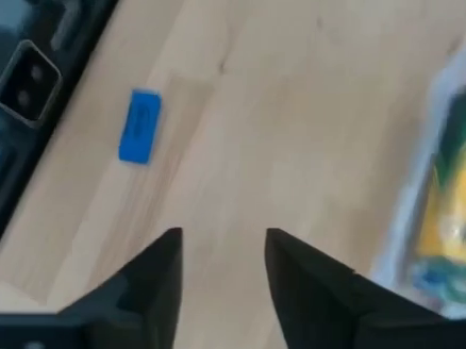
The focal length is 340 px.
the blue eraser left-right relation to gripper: left
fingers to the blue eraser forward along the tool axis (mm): 138
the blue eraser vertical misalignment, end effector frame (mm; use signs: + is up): 7
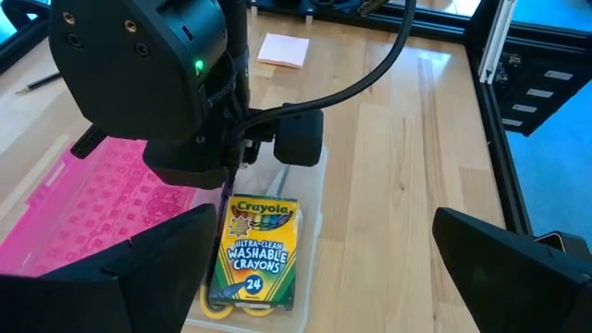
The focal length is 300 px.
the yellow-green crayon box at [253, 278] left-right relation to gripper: left
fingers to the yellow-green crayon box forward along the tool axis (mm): 116
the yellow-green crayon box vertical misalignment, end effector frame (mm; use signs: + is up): -123
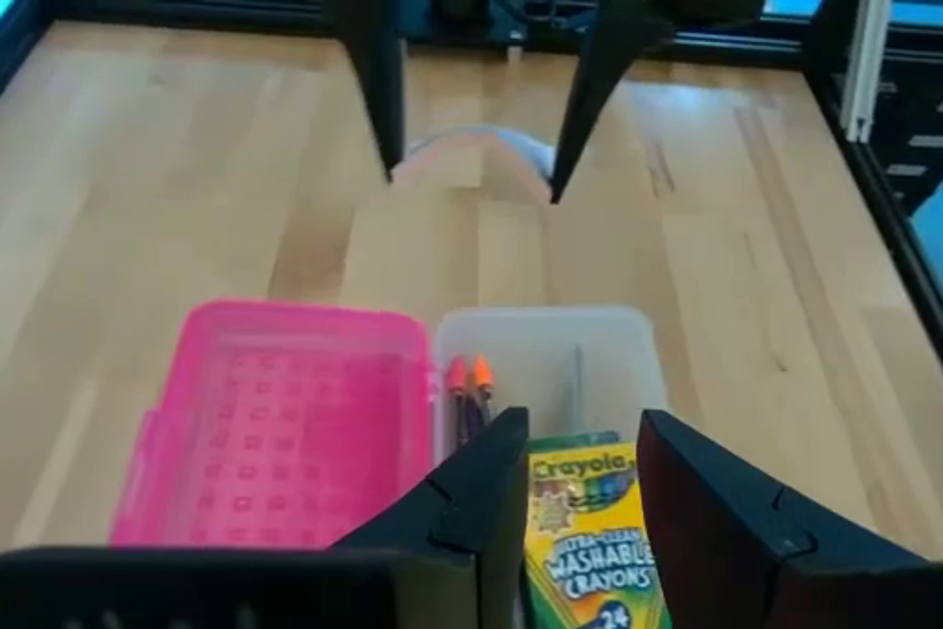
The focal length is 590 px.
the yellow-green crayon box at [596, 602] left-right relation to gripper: right
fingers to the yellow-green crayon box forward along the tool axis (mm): 118
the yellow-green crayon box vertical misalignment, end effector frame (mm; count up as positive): -153
